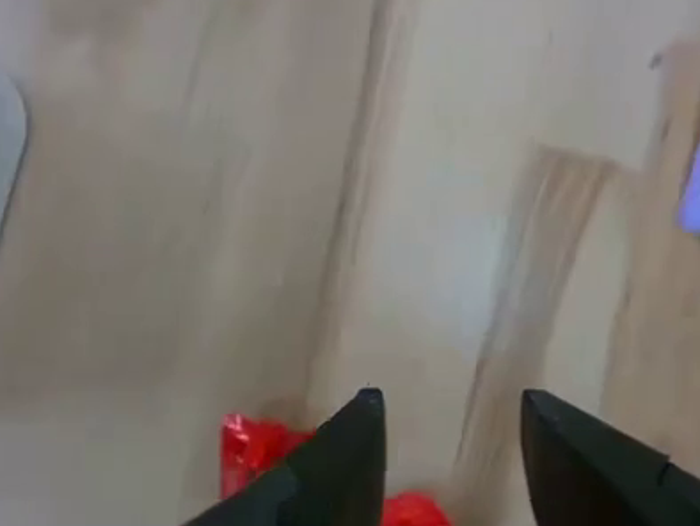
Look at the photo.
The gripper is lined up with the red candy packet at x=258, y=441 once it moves 56 mm to the left and 46 mm down.
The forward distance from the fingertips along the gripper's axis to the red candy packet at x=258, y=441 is 62 mm.
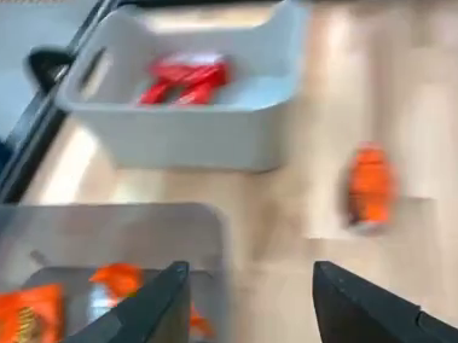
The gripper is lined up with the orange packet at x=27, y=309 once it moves 149 mm to the left and 110 mm down.
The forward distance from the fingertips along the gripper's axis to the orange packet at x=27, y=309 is 143 mm.
